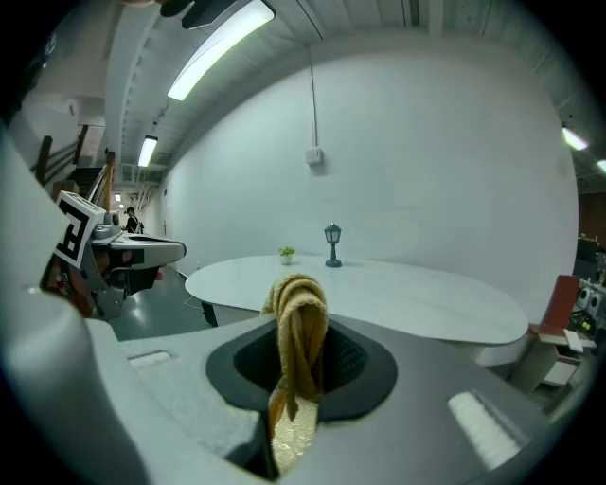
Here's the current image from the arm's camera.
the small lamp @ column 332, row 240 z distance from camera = 59 cm.
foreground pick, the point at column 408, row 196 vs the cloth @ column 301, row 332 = The cloth @ column 301, row 332.
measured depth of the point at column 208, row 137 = 126 cm.
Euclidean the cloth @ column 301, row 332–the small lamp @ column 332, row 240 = 52 cm.
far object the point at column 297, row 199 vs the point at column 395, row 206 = The point at column 297, row 199.
